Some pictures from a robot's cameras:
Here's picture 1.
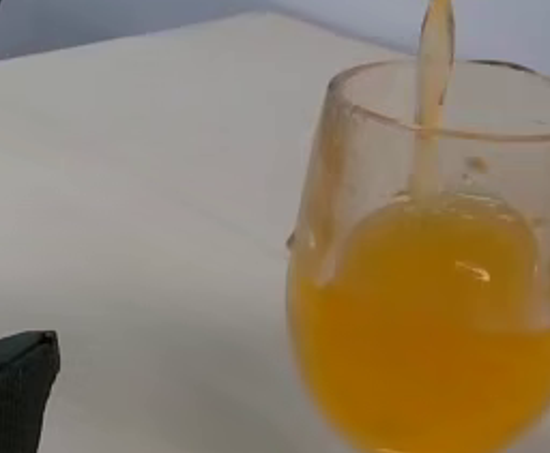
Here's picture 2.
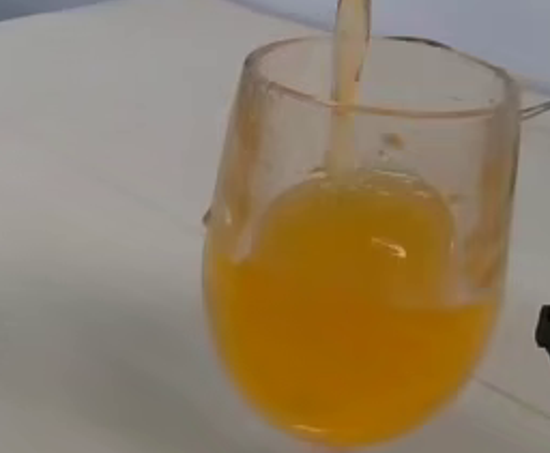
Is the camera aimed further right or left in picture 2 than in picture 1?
Right
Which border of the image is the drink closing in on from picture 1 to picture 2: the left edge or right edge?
Left edge
